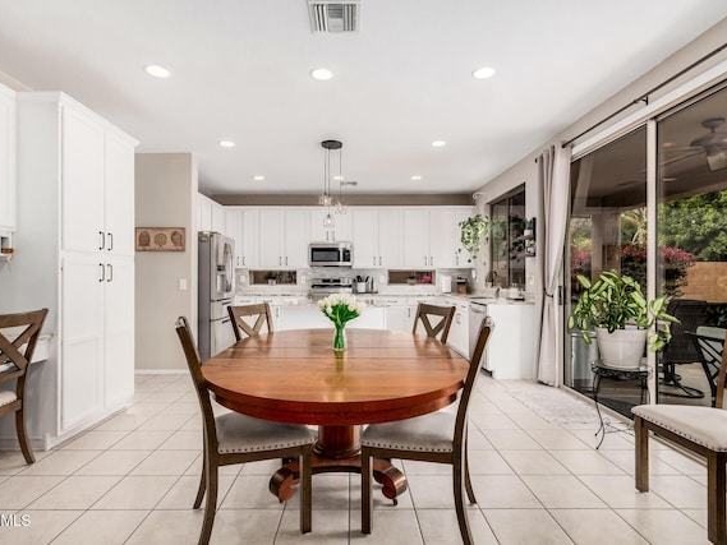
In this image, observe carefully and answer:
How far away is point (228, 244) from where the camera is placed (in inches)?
213

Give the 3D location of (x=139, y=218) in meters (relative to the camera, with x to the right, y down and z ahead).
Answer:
(-2.64, -0.63, 4.73)

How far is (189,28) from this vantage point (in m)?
2.37

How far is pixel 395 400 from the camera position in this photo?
1.51m

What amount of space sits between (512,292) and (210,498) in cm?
452

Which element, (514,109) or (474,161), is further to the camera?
(474,161)

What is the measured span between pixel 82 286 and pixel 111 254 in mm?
429

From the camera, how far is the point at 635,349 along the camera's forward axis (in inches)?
110

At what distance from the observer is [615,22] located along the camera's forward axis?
7.82ft

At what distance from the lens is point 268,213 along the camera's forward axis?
22.5 ft

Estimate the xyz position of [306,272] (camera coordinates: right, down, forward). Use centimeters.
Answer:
(-103, 0, 725)

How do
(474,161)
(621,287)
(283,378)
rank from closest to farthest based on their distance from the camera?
(283,378)
(621,287)
(474,161)

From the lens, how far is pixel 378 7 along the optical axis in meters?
2.21

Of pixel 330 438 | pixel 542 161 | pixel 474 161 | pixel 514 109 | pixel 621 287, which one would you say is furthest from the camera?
pixel 474 161

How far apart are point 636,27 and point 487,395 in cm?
313

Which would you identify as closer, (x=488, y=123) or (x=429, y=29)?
(x=429, y=29)

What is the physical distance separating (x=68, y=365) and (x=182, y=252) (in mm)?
2204

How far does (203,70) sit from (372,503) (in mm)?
2958

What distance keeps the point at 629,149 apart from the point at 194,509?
13.1ft

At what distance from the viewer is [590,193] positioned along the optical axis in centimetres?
399

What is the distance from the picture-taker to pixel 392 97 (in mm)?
3343

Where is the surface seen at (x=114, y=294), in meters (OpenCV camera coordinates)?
(-2.03, 0.18, 3.25)

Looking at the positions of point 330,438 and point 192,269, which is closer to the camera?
point 330,438
